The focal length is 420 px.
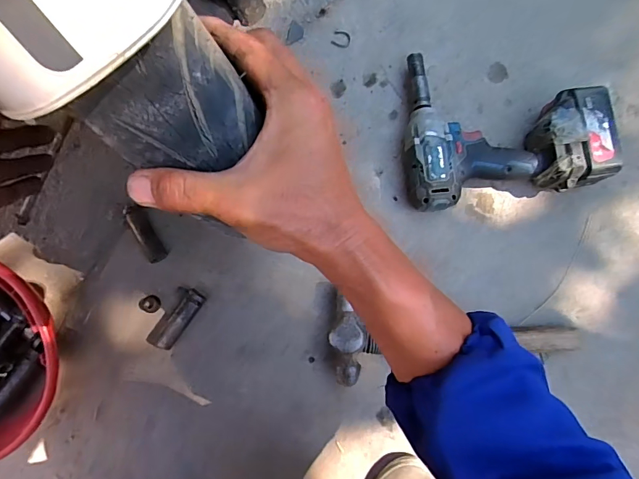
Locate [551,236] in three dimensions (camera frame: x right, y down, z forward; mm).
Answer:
(297, -4, 543)

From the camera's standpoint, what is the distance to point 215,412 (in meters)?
0.53

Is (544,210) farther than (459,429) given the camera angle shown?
Yes

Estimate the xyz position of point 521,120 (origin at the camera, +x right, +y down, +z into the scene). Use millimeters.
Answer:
(267, -157, 561)

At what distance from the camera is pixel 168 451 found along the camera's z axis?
518 millimetres

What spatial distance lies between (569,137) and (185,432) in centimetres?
57.3

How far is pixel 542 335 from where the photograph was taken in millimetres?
507

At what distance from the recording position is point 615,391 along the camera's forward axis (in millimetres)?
545

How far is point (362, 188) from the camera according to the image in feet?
1.84

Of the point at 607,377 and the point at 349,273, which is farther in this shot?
the point at 607,377

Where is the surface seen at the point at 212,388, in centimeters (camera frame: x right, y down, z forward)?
(-13.5, 18.7, 53.1)

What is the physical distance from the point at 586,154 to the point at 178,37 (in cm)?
46.6

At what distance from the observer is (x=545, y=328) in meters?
0.52

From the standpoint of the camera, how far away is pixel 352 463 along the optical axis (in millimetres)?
519

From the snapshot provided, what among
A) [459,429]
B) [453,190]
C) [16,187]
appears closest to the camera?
[459,429]

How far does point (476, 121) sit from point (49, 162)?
1.649ft

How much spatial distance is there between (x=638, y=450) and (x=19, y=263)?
83.9 centimetres

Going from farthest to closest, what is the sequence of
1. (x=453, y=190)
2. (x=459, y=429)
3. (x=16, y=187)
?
1. (x=453, y=190)
2. (x=16, y=187)
3. (x=459, y=429)

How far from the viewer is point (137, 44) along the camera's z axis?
0.16 metres

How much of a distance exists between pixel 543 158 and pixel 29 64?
1.677 ft

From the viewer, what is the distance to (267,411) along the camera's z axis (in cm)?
52.8

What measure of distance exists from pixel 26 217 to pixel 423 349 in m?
0.53

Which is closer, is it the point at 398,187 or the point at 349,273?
the point at 349,273
